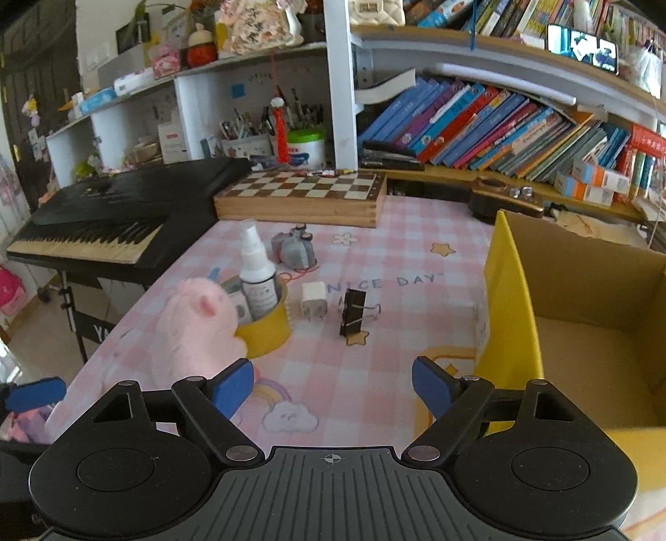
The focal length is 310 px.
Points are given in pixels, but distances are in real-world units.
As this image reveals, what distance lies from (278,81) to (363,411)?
2.816 ft

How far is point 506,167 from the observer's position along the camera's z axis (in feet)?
1.828

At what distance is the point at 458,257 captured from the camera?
1.316 feet

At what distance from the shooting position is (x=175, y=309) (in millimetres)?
206

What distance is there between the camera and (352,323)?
0.962ft

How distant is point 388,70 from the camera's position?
63.5cm

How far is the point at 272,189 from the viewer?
0.508m

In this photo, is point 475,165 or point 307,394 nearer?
point 307,394

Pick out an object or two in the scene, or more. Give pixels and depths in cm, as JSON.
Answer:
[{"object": "counter", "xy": [396, 258], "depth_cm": 40.5}, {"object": "plush toy", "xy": [195, 333], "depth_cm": 20.3}, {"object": "yellow cardboard box", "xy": [512, 308], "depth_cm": 17.8}]

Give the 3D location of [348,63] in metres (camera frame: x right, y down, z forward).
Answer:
(0.024, -0.390, 0.437)

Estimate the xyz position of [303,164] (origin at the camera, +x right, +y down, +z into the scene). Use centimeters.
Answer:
(-6.9, -27.0, 64.2)

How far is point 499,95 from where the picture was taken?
47.1cm

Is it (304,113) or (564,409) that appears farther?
(304,113)

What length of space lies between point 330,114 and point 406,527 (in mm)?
848

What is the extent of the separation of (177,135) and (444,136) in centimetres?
67.1

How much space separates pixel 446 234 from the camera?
450 mm

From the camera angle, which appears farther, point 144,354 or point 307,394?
point 144,354

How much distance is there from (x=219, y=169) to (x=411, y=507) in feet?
2.199
